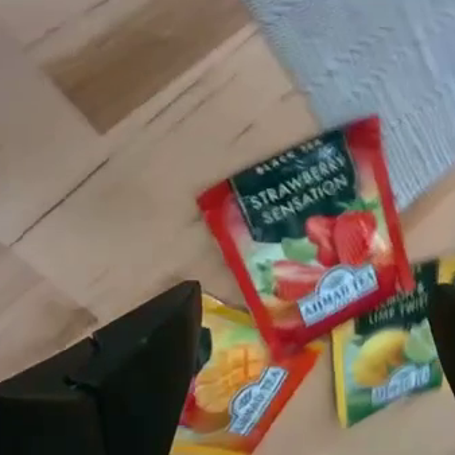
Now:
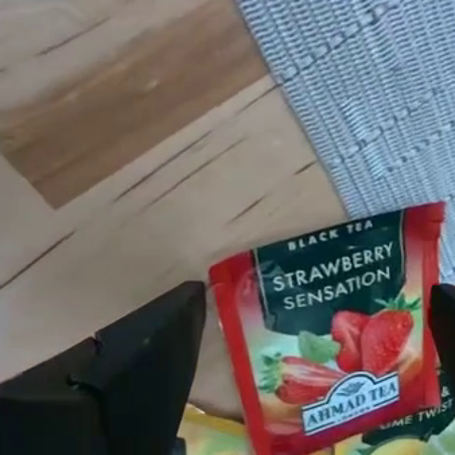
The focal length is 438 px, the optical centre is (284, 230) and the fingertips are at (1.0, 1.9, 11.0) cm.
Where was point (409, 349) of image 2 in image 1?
[377, 242]
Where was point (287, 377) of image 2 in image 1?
[279, 279]
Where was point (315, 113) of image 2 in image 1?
[290, 50]
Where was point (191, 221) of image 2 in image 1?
[200, 143]
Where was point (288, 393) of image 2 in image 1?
[284, 292]
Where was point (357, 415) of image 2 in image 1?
[345, 303]
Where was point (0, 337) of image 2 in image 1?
[63, 245]
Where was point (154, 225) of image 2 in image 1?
[172, 149]
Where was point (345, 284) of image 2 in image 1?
[309, 194]
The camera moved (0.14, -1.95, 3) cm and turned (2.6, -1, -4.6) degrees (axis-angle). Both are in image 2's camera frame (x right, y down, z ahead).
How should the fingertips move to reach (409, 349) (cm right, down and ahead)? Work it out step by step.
Match in image 1: (377, 242)
Lens distortion: small
Without the rotation = (377, 242) rotated by (-2.6, 1, 4.6) degrees = (383, 270)
Disparity in y = 270 - 349 = -79 px
Pixels from centre = 270 - 230 = 40 px
Depth = (focal length * move down - pixels from centre * move ahead) / disparity = (438 * (-1.95) - 40 * 3) / (-79) = (-854.1 - 120) / (-79) = -974.1 / (-79) = 12.3 cm
Right of the camera = (x - centre x) * depth / focal length = (409 - 284) * 12.3 / 438 = 3.5 cm
Down from the camera = (y - centre y) * depth / focal length = (349 - 230) * 12.3 / 438 = 3.3 cm
From the fingertips = (right, down, depth) - fingertips = (3.5, 3.3, 12.3) - (1.0, 1.9, 11.0) = (2.5, 1.4, 1.3) cm
Between the fingers? no
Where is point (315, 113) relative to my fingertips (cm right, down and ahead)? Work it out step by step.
Match in image 1: (290, 50)
Lens distortion: small
Without the rotation = (290, 50) rotated by (-2.6, 1, 4.6) degrees = (311, 74)
Disparity in y = 74 - 113 = -39 px
Pixels from centre = 74 - 230 = -156 px
Depth = (focal length * move down - pixels from centre * move ahead) / disparity = (438 * (-1.95) - (-156) * 3) / (-39) = (-854.1 - (-468)) / (-39) = -386.1 / (-39) = 9.9 cm
Right of the camera = (x - centre x) * depth / focal length = (315 - 284) * 9.9 / 438 = 0.7 cm
Down from the camera = (y - centre y) * depth / focal length = (113 - 230) * 9.9 / 438 = -2.6 cm
From the fingertips = (right, down, depth) - fingertips = (0.7, -2.6, 9.9) - (1.0, 1.9, 11.0) = (-0.3, -4.5, -1.1) cm
Between the fingers? no
